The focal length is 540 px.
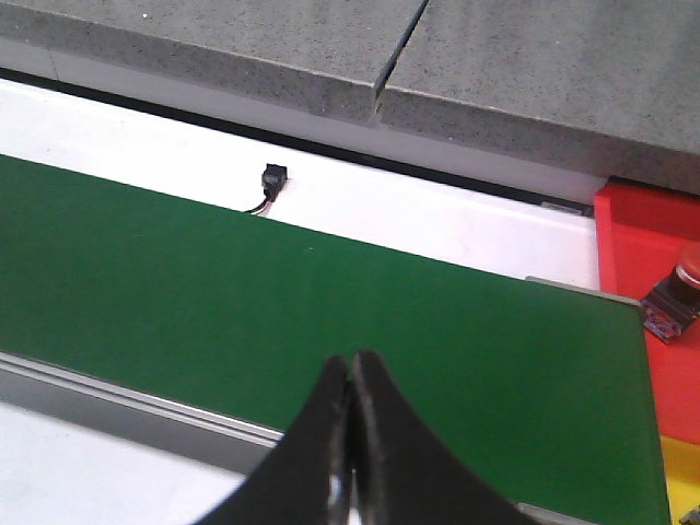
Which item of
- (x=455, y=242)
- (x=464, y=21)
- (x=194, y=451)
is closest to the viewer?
(x=194, y=451)

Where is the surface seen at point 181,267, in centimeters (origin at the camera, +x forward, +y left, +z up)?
(35.0, 10.7, -1.1)

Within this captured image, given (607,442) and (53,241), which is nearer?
(607,442)

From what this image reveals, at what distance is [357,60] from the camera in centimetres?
50.4

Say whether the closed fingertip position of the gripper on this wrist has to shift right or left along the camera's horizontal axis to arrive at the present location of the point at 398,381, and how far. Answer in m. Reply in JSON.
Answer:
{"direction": "right", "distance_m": 0.026}

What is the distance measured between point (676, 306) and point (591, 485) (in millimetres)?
192

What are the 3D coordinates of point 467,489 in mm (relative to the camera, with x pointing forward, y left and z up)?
(66, -15, -29)

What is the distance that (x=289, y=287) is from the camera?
1.133 ft

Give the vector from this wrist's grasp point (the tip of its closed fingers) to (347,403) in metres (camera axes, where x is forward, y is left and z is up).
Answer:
(-0.026, 0.003, 0.006)

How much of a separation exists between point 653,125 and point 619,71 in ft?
0.31

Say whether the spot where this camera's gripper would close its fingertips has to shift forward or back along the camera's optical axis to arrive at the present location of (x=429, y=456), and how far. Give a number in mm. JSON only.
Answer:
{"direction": "back", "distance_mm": 43}

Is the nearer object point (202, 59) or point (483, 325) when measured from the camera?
point (483, 325)

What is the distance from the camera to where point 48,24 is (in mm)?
536

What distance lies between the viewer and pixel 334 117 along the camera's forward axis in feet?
1.70

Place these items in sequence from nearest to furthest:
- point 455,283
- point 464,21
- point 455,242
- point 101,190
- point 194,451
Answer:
1. point 194,451
2. point 455,283
3. point 101,190
4. point 455,242
5. point 464,21

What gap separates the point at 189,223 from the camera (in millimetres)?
376

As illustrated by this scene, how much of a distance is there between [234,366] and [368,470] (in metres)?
0.24

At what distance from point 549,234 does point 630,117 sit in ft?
0.39

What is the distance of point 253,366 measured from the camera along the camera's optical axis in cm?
30.4

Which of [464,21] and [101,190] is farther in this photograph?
[464,21]

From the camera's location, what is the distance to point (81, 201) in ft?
1.26

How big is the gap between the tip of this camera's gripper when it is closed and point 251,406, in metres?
0.19

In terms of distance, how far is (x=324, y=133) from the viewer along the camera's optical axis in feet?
1.78

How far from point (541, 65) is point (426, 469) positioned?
0.53 m

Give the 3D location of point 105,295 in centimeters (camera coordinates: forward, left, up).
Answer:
(33.0, 14.7, -2.8)

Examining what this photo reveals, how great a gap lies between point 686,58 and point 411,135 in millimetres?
306

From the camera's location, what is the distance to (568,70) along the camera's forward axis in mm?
523
